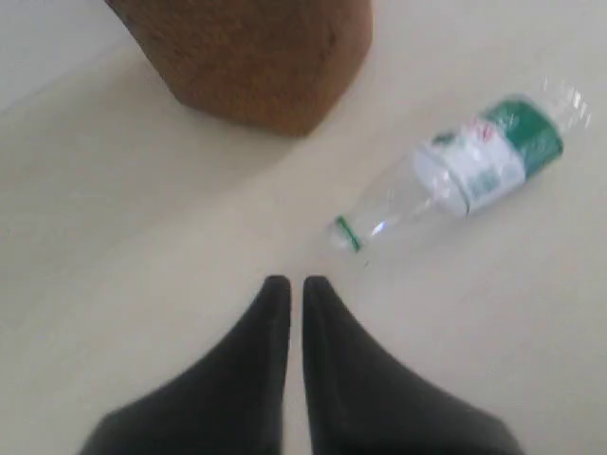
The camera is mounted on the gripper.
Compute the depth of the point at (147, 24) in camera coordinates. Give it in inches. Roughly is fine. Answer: 13 inches
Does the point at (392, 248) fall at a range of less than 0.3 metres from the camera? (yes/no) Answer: no
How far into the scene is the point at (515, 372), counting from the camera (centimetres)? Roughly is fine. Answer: 34 centimetres
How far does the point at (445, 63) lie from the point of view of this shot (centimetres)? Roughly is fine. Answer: 51 centimetres
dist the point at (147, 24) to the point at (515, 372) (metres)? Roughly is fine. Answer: 0.36 metres
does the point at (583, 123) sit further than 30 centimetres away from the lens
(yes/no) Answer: yes
